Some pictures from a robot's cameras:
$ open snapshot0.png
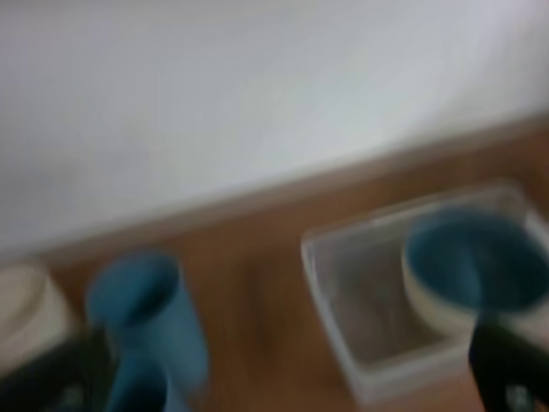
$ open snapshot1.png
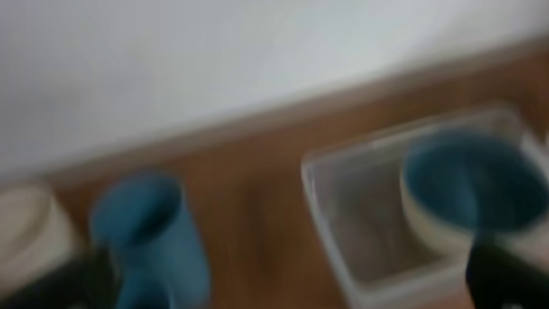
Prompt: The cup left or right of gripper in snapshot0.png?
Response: left

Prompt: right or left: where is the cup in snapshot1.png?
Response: left

